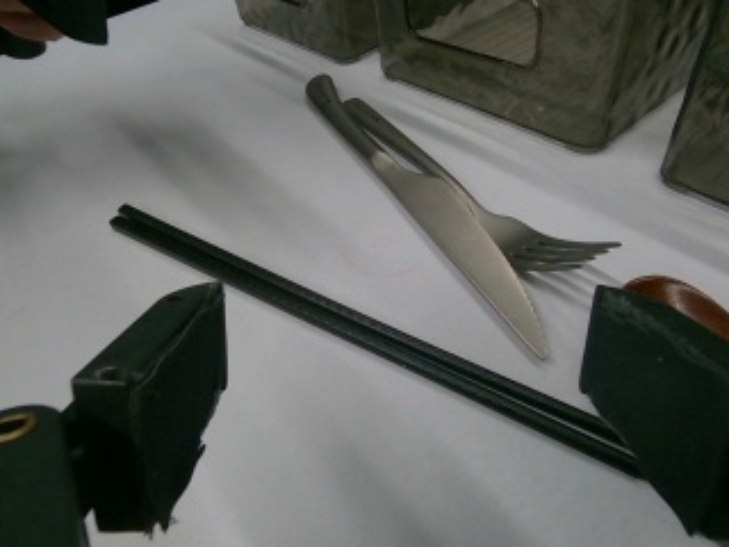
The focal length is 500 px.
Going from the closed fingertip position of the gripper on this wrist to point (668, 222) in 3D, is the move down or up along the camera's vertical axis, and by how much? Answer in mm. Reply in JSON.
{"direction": "up", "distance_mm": 26}

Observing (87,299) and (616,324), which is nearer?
(616,324)

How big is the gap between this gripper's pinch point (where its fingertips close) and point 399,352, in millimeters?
58

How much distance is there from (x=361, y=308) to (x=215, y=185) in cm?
12.1

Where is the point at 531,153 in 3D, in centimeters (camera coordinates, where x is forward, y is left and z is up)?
(23.3, -7.8, 5.6)

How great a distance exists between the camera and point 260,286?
0.20m

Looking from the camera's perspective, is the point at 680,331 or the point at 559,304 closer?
the point at 680,331

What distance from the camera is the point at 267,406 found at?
162 mm

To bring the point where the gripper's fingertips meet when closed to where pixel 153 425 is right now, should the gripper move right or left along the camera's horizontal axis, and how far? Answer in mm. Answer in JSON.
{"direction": "left", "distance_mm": 34}

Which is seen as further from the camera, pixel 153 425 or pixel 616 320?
pixel 616 320

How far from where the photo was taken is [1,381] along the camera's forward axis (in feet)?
0.61

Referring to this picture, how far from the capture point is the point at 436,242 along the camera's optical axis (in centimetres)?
20.1

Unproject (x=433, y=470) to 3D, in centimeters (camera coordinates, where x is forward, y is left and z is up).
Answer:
(13.9, -1.9, -5.5)

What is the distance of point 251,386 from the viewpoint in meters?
0.17

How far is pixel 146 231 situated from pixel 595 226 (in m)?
0.20

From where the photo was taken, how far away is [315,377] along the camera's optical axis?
0.548ft

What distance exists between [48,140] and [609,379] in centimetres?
36.5

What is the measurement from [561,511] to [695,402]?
72mm

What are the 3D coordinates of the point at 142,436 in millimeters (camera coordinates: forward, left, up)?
(62, 28, -21)

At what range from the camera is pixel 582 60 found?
20.4cm

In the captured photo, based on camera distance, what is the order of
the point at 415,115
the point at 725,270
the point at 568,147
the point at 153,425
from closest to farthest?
the point at 153,425 → the point at 725,270 → the point at 568,147 → the point at 415,115

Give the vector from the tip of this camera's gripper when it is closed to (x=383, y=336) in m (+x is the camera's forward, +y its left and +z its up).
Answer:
(0.060, 0.000, -0.015)

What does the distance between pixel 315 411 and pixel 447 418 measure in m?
0.04

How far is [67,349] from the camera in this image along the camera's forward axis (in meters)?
0.19

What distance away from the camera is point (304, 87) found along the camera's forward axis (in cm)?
31.9

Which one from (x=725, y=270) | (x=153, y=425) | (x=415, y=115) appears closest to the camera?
(x=153, y=425)

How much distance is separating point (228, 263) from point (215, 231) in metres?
0.03
